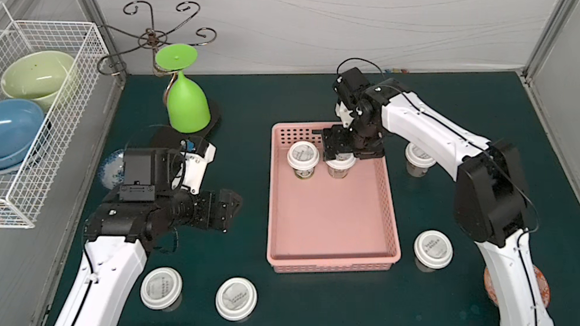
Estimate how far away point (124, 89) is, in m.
1.214
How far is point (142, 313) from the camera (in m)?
0.773
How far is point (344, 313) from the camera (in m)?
0.818
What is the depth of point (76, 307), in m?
0.457
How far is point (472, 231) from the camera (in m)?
0.607
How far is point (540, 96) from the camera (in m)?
1.258
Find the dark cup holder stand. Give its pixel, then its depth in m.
(151, 38), 0.851 m
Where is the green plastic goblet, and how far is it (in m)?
(187, 108), 0.854 m
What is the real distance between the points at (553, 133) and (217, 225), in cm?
94.0
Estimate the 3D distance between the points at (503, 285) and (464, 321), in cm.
24.1
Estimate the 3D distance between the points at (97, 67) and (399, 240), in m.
0.650
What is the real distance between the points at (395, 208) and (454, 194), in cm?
29.2
